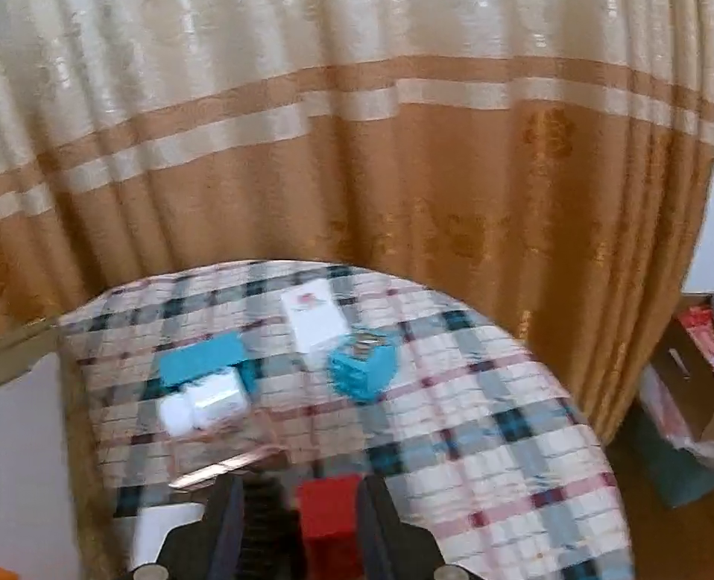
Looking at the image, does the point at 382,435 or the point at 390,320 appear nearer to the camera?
the point at 382,435

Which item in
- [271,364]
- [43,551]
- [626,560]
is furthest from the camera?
[271,364]

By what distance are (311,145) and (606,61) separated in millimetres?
383

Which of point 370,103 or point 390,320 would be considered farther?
point 370,103

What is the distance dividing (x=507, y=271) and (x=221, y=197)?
431 millimetres

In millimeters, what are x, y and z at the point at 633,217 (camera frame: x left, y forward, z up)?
(-389, 558, 117)

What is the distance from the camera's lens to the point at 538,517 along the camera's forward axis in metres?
0.207

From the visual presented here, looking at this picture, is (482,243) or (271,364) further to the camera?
(482,243)

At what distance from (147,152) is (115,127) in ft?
0.161

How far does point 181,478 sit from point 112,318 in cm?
24.1

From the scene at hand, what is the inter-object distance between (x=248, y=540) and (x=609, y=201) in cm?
59.3

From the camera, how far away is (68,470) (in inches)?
8.00

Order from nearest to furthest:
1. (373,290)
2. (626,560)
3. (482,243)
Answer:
1. (626,560)
2. (373,290)
3. (482,243)

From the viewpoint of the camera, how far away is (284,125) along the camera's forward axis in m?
0.430

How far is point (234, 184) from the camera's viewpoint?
0.486 metres

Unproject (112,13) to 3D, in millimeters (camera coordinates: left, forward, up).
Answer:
(228, 355, 296)

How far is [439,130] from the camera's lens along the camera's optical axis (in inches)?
22.09

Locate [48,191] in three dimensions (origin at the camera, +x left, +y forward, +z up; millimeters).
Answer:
(359, 451, 134)

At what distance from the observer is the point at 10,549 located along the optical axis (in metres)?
0.194

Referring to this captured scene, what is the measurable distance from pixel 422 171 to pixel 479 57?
0.176 meters

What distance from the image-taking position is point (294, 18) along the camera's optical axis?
432 millimetres

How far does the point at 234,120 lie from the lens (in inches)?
17.70

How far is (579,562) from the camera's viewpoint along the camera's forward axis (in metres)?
0.180
